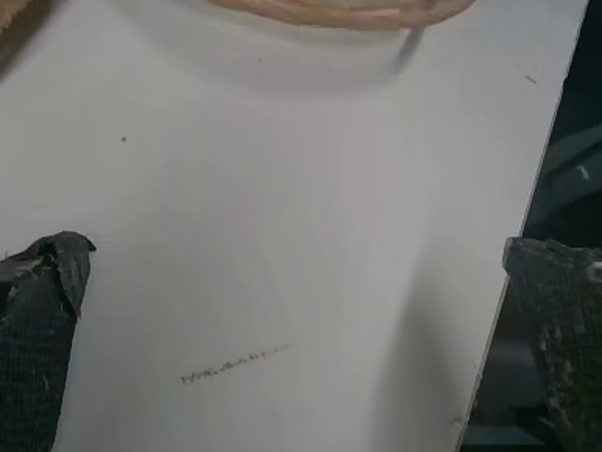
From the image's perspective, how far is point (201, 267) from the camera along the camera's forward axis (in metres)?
0.113

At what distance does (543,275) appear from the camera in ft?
0.312

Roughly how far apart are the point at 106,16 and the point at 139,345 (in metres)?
0.078

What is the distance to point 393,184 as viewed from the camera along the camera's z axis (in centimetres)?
14.1

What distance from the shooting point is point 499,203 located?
0.493ft

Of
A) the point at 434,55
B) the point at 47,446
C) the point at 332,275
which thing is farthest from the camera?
the point at 434,55

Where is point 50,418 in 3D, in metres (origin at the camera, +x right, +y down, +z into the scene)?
(-0.036, 0.028, 0.087)

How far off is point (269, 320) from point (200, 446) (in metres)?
0.025

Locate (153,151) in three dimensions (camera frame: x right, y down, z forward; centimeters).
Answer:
(-3.0, -1.5, 12.2)

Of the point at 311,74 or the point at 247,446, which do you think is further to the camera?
the point at 311,74

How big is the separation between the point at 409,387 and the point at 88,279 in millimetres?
62

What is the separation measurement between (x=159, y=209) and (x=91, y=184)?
0.014 metres

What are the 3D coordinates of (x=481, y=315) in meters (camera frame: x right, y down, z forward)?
(0.037, 0.018, 0.130)

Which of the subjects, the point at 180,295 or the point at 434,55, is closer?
the point at 180,295

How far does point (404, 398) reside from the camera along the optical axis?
0.373 feet

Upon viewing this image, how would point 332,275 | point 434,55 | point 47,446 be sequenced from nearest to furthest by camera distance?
point 47,446
point 332,275
point 434,55

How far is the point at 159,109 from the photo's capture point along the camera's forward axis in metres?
0.128

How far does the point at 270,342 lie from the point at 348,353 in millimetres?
15

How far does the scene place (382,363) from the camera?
0.380 feet

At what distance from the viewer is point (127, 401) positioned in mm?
95

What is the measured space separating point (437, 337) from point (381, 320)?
12mm

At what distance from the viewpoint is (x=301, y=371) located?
0.359ft
